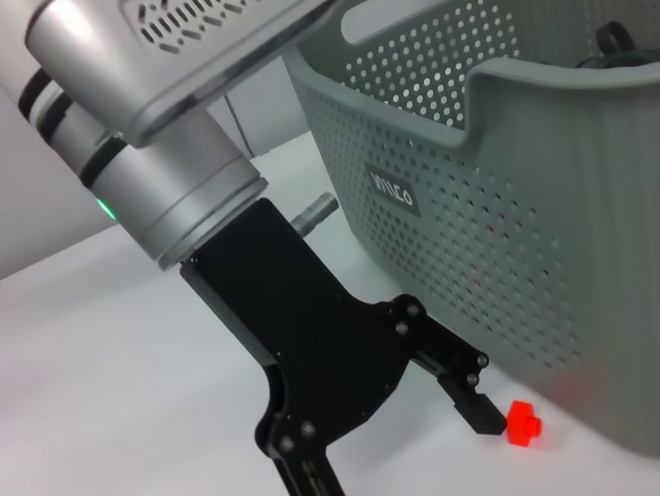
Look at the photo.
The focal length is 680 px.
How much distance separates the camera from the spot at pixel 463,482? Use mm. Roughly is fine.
~330 millimetres
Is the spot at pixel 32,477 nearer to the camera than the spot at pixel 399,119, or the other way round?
The spot at pixel 399,119
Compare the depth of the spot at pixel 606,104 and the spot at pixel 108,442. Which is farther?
The spot at pixel 108,442
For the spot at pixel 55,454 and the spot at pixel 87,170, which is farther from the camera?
The spot at pixel 55,454
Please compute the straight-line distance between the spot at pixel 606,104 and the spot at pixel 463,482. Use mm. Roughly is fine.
~201 millimetres
